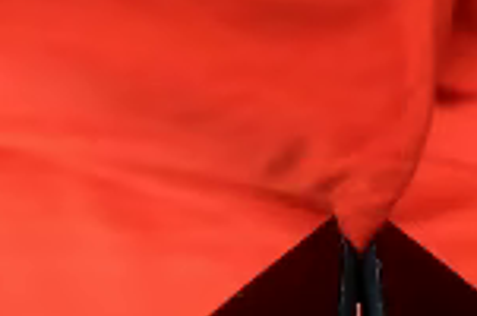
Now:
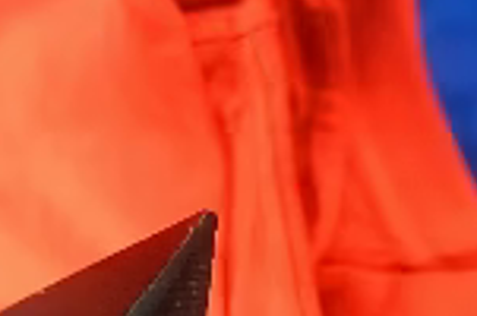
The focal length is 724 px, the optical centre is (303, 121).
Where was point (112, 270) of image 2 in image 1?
on the gripper
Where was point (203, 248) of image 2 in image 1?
on the gripper
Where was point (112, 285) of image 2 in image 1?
on the gripper
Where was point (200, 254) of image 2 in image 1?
on the gripper
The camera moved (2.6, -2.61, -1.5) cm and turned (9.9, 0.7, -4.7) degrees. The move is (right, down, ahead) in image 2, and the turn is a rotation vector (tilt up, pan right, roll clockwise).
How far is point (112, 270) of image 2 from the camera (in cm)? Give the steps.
In image 1: it moves with the camera, so can't triangulate
Depth: about 12.8 cm
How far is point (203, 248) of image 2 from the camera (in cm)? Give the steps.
In image 1: it moves with the camera, so can't triangulate
Depth: about 15.5 cm
